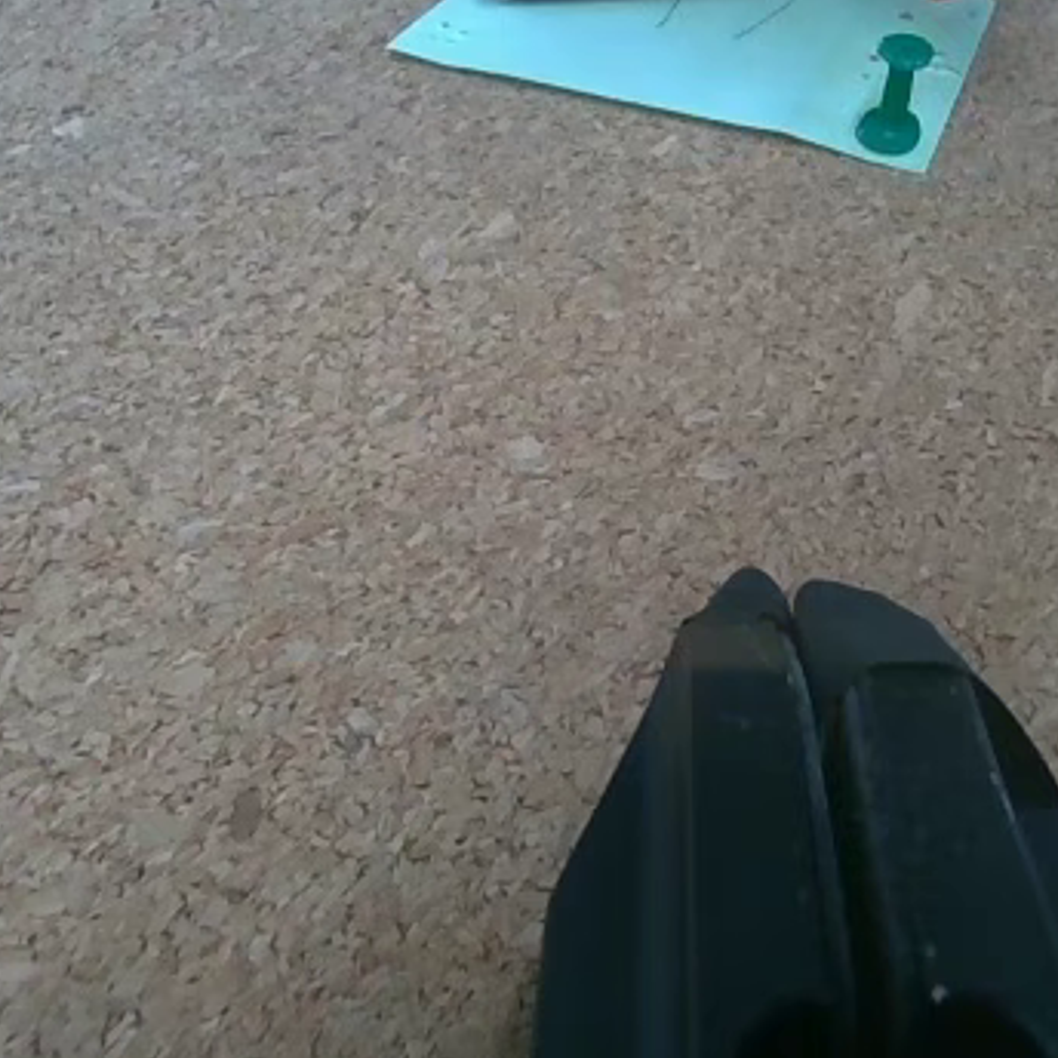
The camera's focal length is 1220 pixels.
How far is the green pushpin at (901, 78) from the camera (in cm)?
14.9
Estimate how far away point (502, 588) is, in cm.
11.1
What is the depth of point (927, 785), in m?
0.069
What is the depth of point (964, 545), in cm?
11.4
